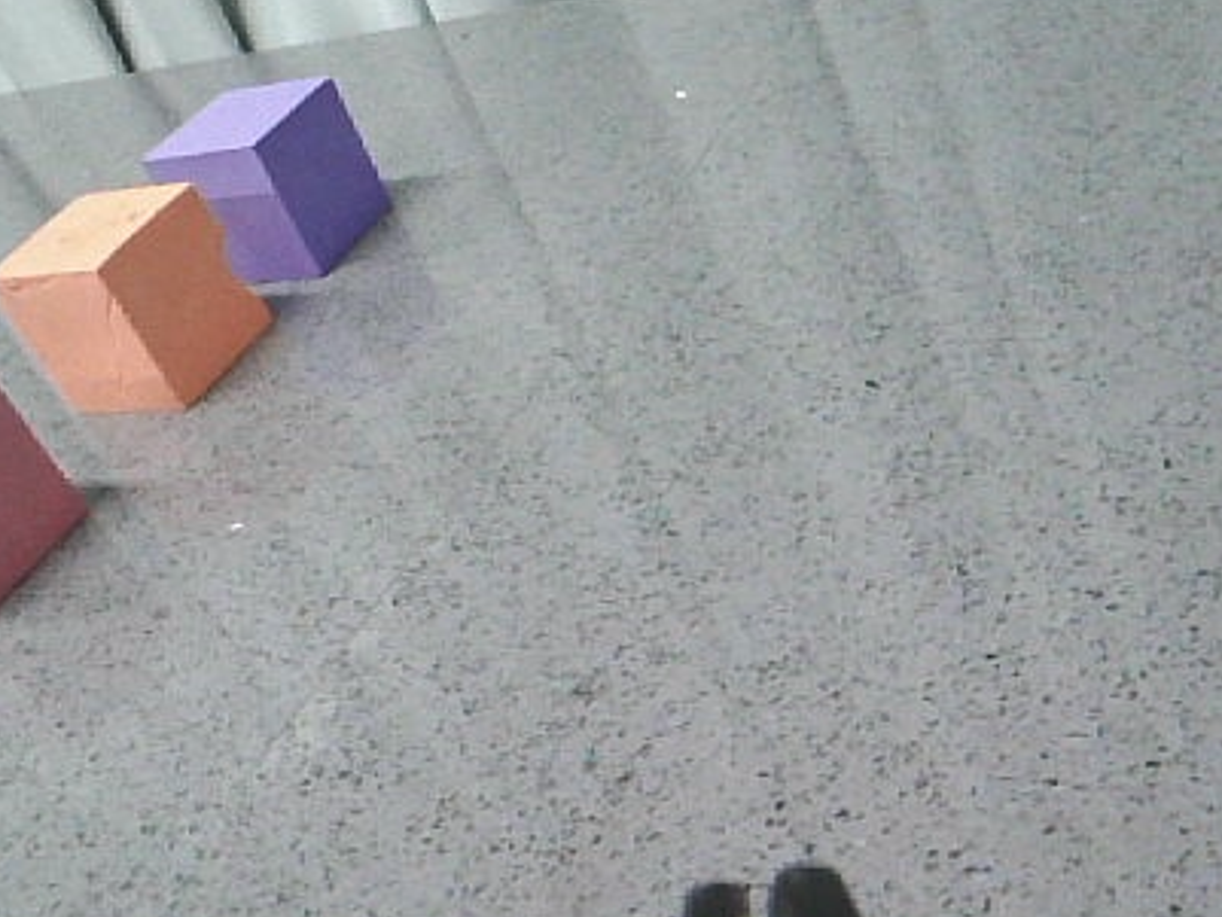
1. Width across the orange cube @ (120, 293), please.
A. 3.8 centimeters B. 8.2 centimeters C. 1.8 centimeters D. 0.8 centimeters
B
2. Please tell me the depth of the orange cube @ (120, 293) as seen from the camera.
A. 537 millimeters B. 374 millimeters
A
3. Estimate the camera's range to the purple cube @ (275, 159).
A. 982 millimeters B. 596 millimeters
B
